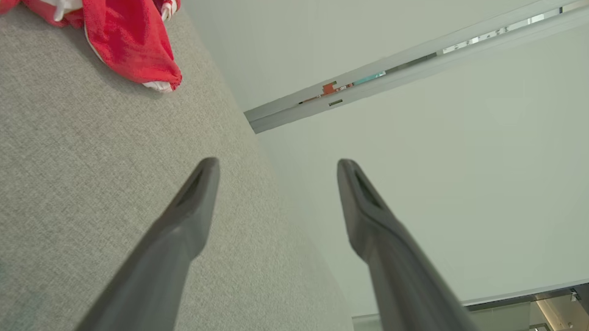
1. Find the depth of the point at 385,178. Tell me briefly.
Estimated at 0.912 meters.
2. Estimate the distance from the camera to the point at 44,280. Tell me briefly.
Roughly 0.143 meters.
3. Quick one: depth of the point at 355,17? Tell me briefly.
Around 0.654 meters.
4. How far off is the point at 399,30 from whoever took this picture? Tell me briefly.
Estimated at 0.668 meters.
5. Estimate the distance from the camera to the point at 346,324. Tell me briefly.
Roughly 0.688 meters.
6. Depth reading at the point at 547,183? Tell me briefly.
About 0.910 meters.
